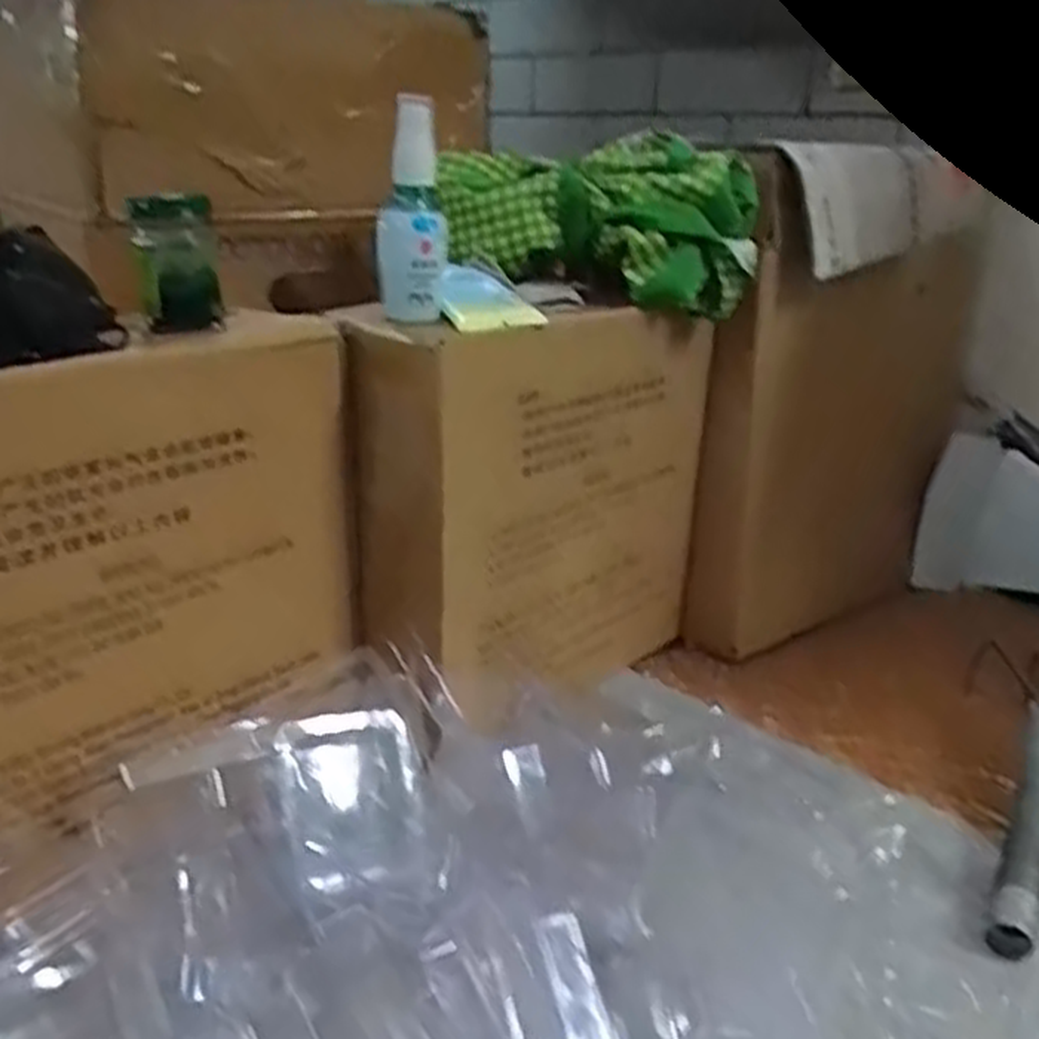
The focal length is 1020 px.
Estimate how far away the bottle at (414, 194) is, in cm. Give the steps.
Opposite edges: (413, 93), (413, 323)
True size ≈ 12.8 cm
Size in pixels = 323 − 93 = 230 px
Depth = focal length × true size / size in pixels = 1020 × 12.8 / 230 = 56.8 cm
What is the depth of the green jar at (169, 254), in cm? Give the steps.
Opposite edges: (167, 193), (184, 331)
True size ≈ 7.2 cm
Size in pixels = √((184 − 167)² + (331 − 193)²) = 139 px
Depth = focal length × true size / size in pixels = 1020 × 7.2 / 139 = 52.8 cm
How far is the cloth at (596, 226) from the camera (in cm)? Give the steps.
Opposite edges: (437, 187), (753, 236)
True size ≈ 21.6 cm
Size in pixels = √((753 − 437)² + (236 − 187)²) = 320 px
Depth = focal length × true size / size in pixels = 1020 × 21.6 / 320 = 68.8 cm
